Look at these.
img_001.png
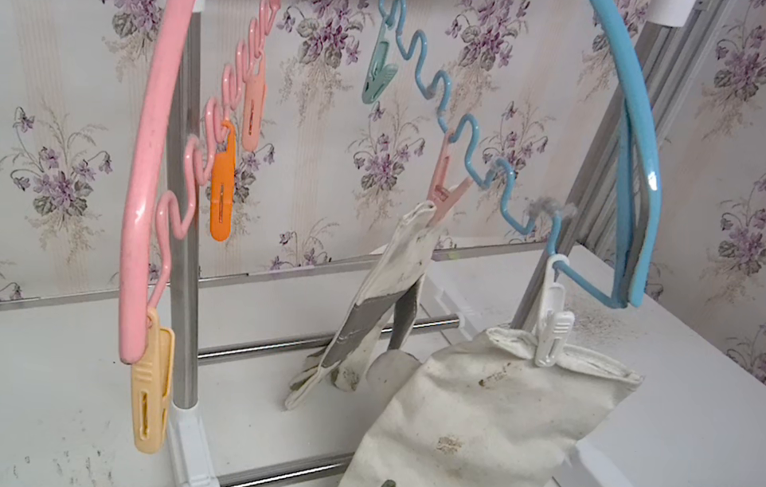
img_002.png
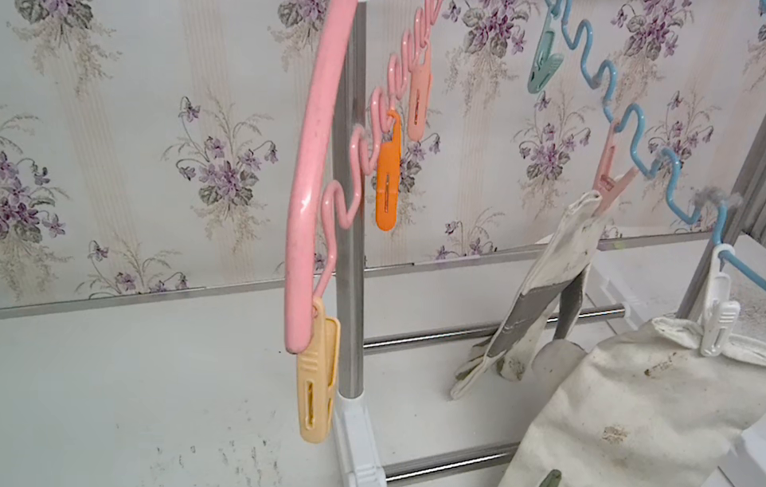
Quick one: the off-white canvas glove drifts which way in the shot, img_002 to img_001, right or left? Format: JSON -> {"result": "left"}
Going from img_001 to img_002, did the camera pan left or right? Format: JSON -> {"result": "left"}
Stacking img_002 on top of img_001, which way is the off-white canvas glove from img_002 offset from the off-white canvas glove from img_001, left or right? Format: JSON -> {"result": "right"}
